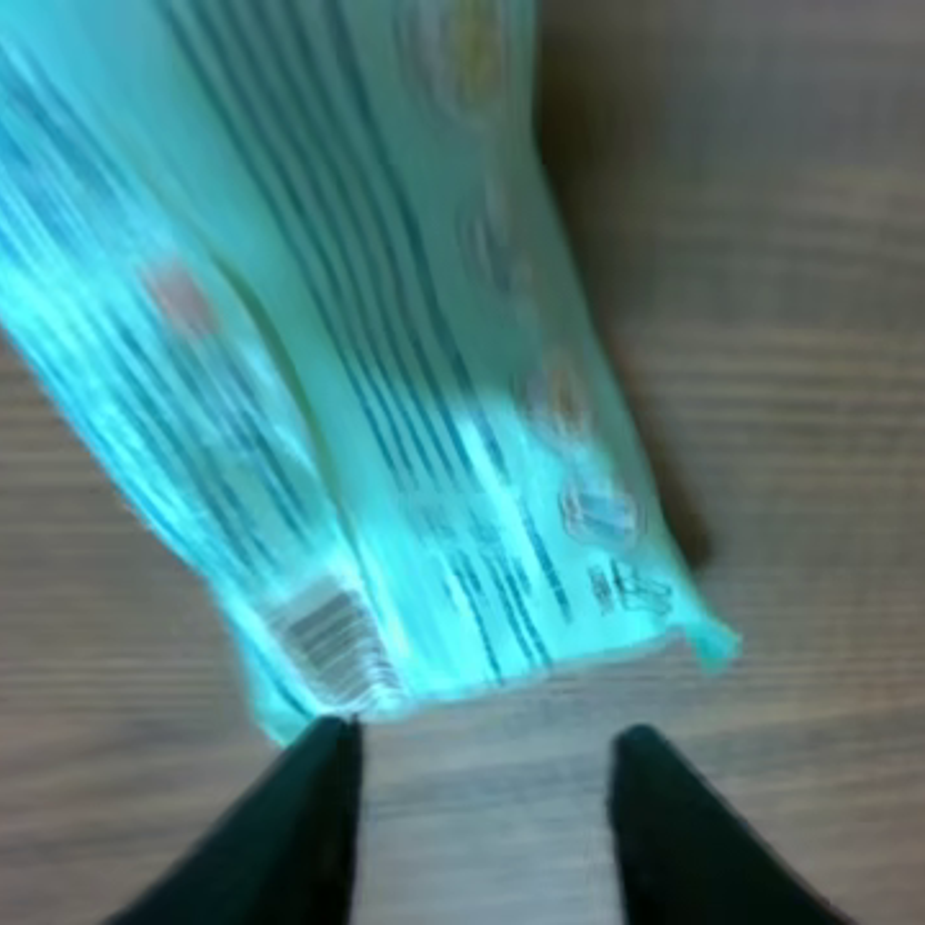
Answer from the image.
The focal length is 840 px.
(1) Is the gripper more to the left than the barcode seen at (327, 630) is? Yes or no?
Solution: No
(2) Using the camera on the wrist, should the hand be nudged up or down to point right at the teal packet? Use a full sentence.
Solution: To line up on the teal packet, the camera view shows the gripper should go up.
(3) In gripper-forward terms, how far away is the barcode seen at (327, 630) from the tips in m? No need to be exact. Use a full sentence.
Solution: The approach depth from the fingertips to the barcode seen at (327, 630) is about 0.03m.
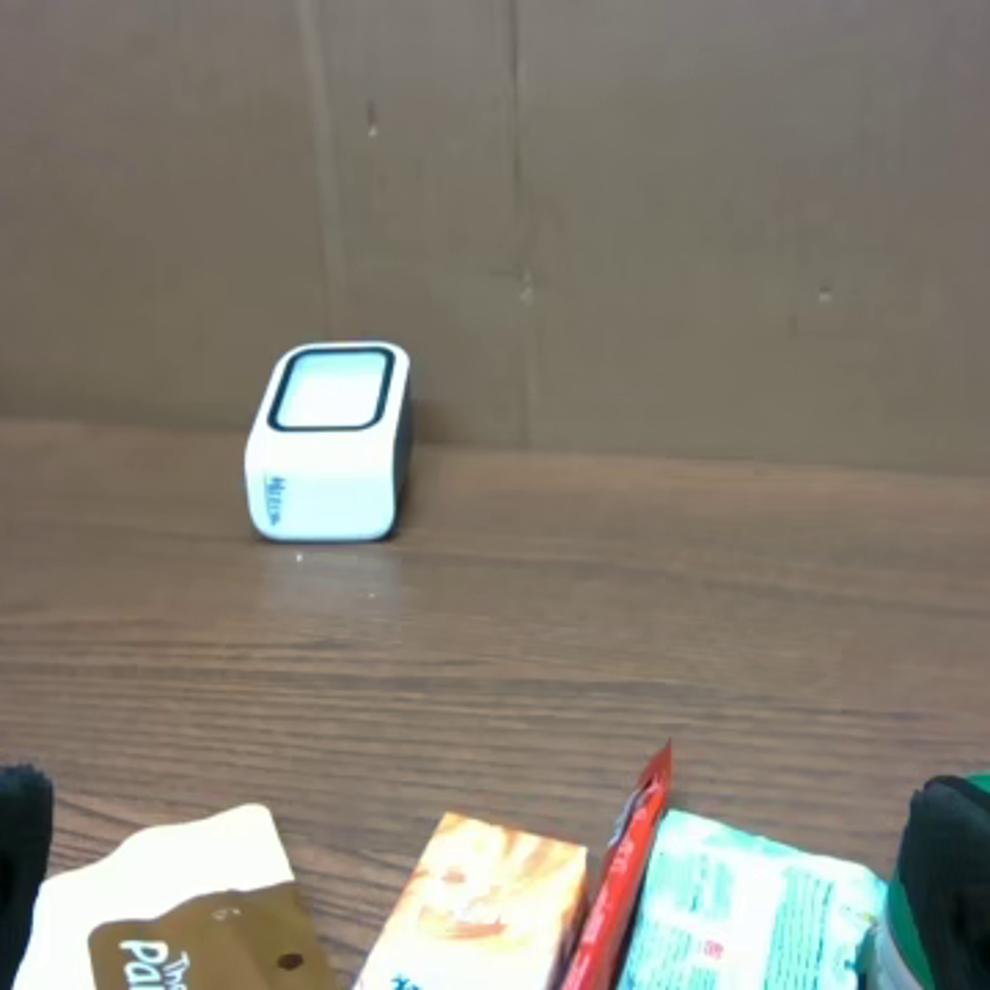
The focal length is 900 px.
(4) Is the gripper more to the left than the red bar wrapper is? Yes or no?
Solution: Yes
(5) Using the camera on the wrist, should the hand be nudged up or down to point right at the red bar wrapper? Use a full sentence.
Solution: To line up on the red bar wrapper, the camera view shows the gripper should go down.
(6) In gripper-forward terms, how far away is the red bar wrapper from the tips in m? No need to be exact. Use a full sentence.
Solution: The approach depth from the fingertips to the red bar wrapper is about 0.13m.
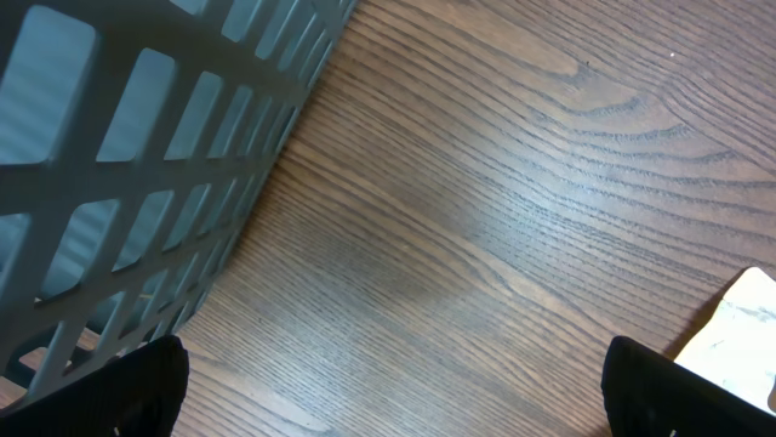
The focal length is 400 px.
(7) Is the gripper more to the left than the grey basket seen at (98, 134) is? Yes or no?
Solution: No
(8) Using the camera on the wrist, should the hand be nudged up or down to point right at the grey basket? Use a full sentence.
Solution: To line up on the grey basket, the camera view shows the gripper should go up.
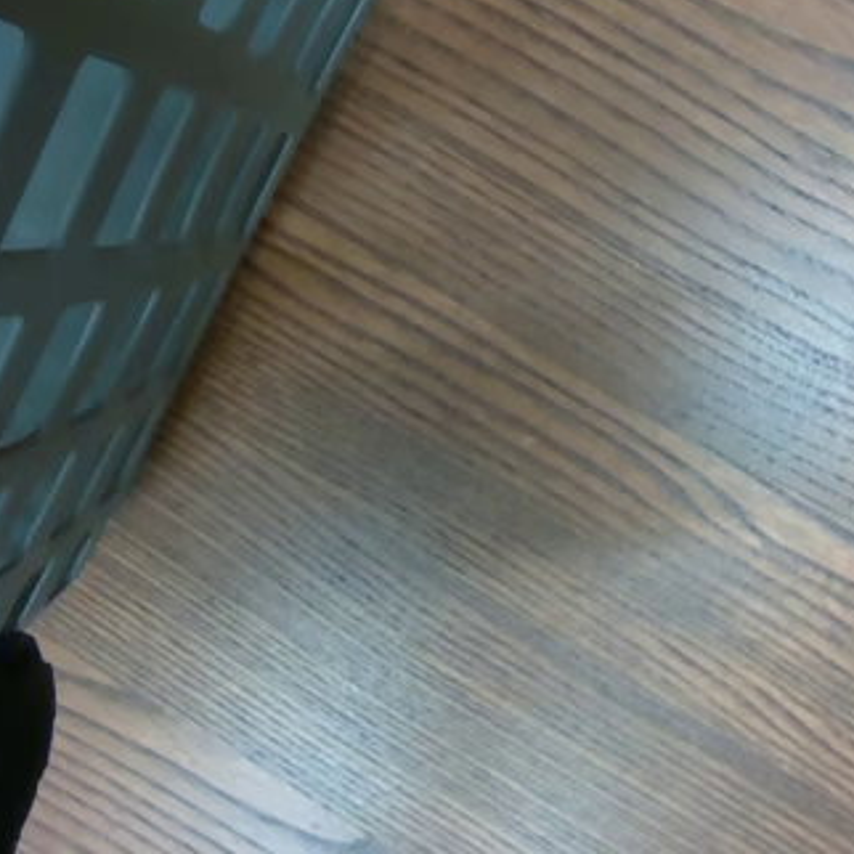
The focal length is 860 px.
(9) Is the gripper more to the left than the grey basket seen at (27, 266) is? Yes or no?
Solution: No
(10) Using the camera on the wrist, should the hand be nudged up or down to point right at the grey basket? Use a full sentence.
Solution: To line up on the grey basket, the camera view shows the gripper should go up.
